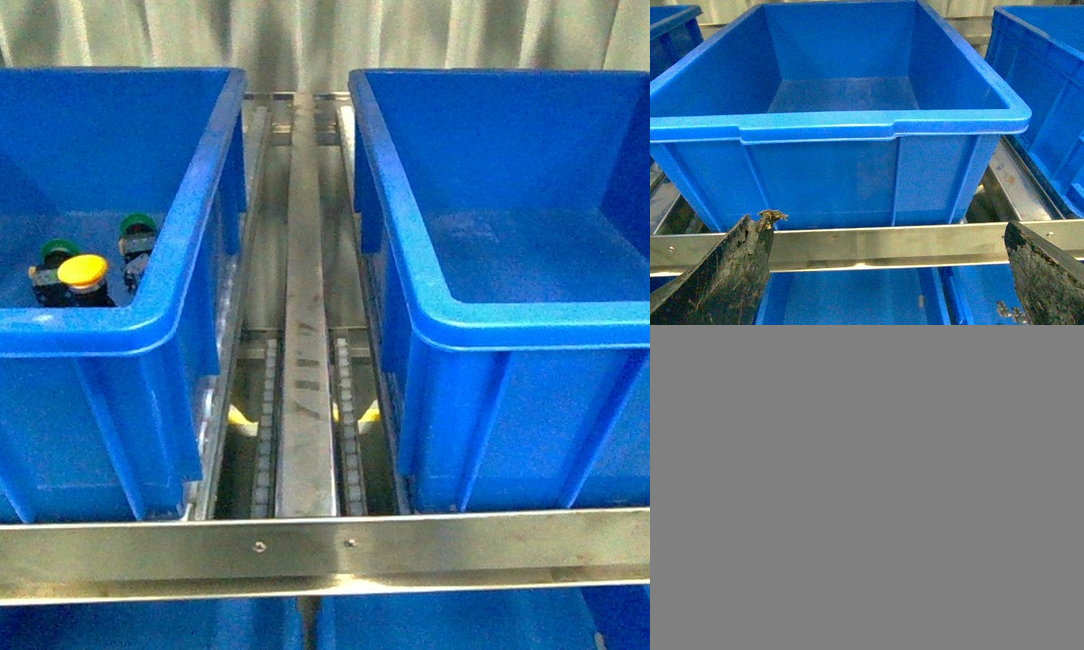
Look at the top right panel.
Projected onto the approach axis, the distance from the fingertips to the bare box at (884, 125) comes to 12 cm.
